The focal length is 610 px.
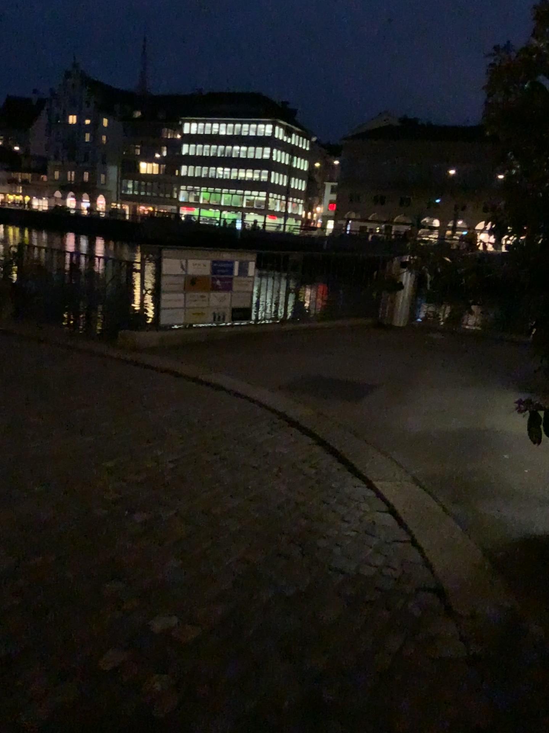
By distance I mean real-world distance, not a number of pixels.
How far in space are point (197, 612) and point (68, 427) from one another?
2.33 meters

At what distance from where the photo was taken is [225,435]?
171 inches

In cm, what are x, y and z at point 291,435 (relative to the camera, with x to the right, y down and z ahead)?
(13, 57, 448)

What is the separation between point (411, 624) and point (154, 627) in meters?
0.94

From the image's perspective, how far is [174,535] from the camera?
277 centimetres

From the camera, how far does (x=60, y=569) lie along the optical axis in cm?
237

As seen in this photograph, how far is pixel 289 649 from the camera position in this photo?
6.66 ft

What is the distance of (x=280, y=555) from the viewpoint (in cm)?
268

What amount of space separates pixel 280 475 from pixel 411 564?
3.71ft

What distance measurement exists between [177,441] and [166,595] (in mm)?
1875

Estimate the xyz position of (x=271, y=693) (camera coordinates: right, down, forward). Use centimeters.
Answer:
(-1, 100, 181)

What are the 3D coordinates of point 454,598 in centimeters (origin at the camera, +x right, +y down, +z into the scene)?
(73, 96, 244)

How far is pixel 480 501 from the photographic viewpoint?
3453 millimetres

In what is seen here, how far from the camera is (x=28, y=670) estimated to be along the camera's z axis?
1.81 metres

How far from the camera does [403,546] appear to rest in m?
2.86

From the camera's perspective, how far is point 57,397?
4.89 meters

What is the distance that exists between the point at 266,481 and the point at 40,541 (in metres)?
1.36
